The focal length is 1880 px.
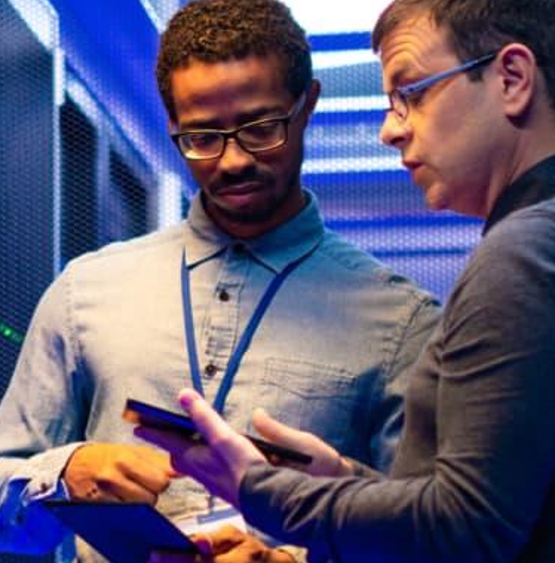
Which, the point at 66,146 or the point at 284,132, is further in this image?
the point at 66,146

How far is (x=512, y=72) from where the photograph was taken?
2050 millimetres

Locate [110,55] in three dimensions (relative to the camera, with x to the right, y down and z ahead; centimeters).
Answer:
(-30, -41, 341)

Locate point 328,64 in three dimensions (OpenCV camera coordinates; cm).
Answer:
(9, -39, 336)

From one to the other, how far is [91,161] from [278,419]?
37.9 inches

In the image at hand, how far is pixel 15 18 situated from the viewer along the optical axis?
11.3 feet

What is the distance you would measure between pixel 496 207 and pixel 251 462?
383mm

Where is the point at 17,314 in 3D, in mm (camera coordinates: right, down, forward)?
(-463, 58, 3330)

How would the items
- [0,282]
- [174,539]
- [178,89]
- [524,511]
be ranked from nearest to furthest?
[524,511] < [174,539] < [178,89] < [0,282]

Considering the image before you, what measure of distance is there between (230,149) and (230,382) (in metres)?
0.32

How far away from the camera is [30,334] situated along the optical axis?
2.69 metres

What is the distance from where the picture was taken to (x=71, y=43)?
3.45 metres

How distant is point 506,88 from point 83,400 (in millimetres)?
892

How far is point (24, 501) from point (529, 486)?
2.92ft

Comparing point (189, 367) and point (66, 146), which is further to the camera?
point (66, 146)

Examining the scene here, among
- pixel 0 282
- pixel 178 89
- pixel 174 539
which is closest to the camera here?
pixel 174 539

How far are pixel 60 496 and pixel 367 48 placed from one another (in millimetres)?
1198

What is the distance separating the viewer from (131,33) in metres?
3.40

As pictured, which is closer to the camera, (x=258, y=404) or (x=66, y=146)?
(x=258, y=404)

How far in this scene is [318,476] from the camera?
2076 mm

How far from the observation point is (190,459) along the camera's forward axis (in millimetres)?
2083

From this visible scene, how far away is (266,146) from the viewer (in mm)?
2588

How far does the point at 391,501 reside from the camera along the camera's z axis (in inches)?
72.2
